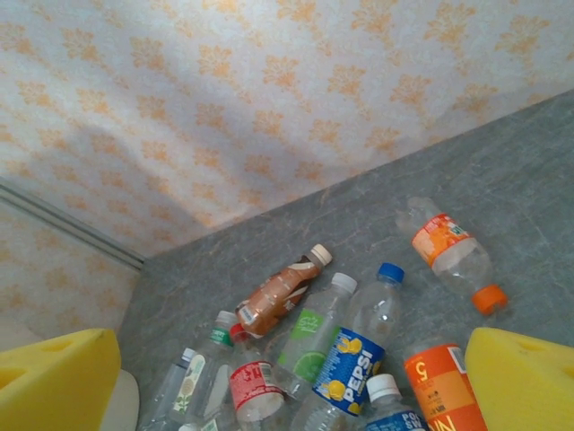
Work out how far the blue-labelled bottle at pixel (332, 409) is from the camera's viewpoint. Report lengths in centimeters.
36.6 centimeters.
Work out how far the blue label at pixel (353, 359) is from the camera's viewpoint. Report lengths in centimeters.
37.9 centimeters.
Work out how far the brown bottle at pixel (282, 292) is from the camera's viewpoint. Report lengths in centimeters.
50.4 centimeters.
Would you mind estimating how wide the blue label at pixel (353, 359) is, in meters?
0.047 meters.
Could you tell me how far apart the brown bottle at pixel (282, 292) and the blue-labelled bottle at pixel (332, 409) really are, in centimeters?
17.5 centimeters.
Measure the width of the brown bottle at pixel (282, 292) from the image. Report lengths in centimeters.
5.2 centimeters.
